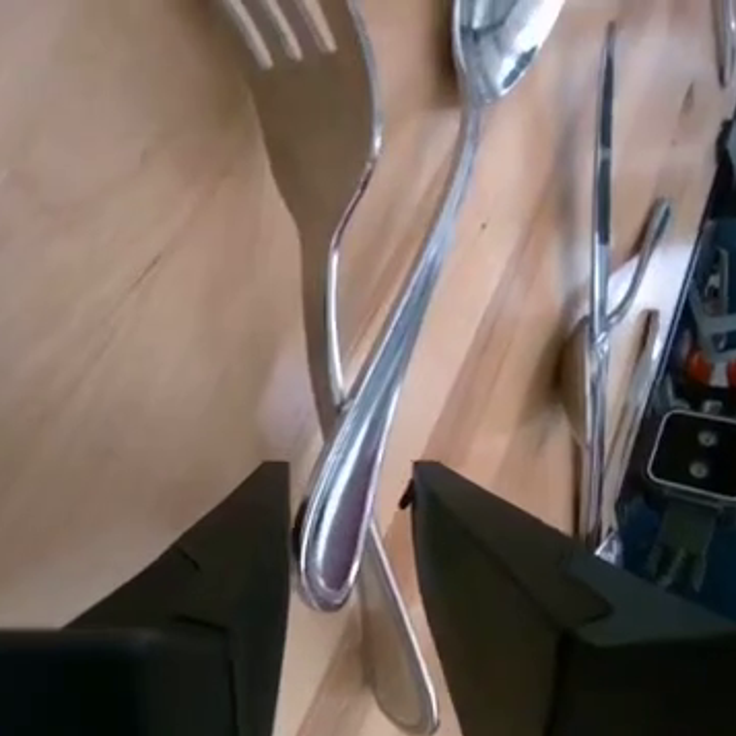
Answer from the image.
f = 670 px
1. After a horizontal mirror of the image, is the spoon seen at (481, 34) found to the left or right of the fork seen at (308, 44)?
Left
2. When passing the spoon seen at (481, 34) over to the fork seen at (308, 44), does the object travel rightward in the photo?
No
